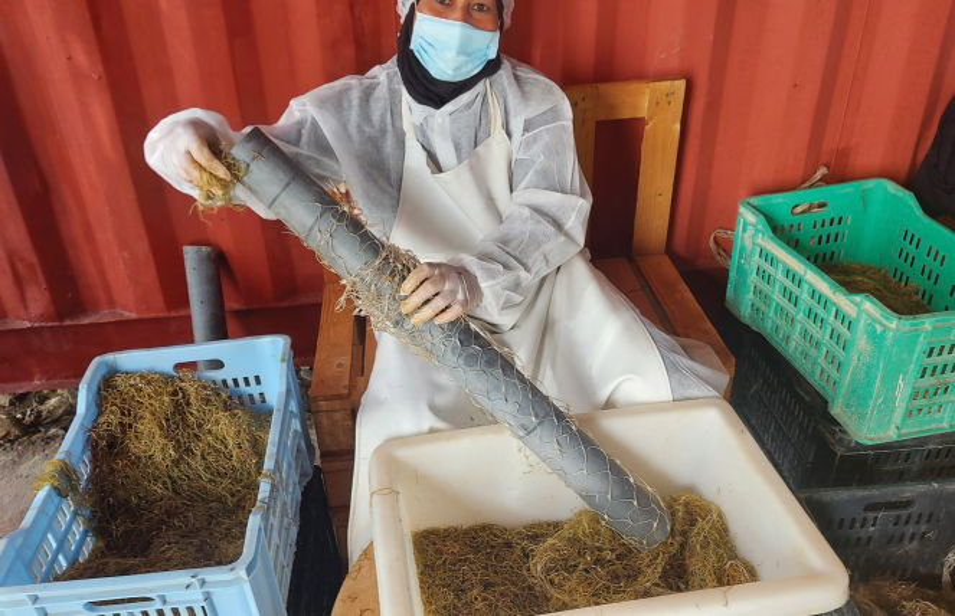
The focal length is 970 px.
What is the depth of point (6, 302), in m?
2.314
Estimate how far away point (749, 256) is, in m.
2.134
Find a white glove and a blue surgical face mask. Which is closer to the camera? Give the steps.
White glove: at (440, 292), depth ≈ 145.4 cm
Blue surgical face mask: at (453, 48), depth ≈ 170.5 cm
Depths: 145.4 < 170.5
Closer: white glove
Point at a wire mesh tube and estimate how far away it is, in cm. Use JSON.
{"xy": [451, 344], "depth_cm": 146.8}
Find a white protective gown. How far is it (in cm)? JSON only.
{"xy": [478, 226], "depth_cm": 186.0}
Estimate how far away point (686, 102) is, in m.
2.248
